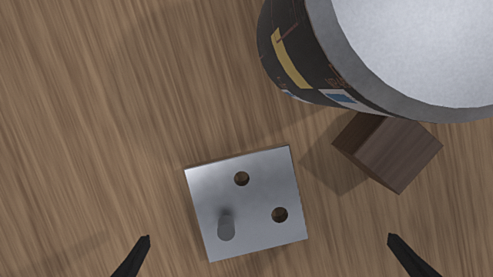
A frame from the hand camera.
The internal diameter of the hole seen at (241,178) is 0.9cm.
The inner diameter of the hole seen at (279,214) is 1.0cm.
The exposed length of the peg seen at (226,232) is 1.2cm.
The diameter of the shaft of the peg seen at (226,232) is 1.0cm.
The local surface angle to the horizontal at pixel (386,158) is 0°.
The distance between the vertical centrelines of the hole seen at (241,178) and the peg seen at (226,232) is 2.8cm.
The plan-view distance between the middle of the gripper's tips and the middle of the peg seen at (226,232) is 2.1cm.
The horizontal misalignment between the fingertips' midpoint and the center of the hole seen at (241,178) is 1.9cm.
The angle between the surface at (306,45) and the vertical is 0°.
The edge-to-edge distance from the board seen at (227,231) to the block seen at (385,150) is 2.5cm.
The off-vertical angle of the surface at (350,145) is 0°.
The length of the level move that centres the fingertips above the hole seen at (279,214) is 1.3cm.
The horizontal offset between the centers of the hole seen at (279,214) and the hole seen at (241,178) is 3.1cm.
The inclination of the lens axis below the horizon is 80°.
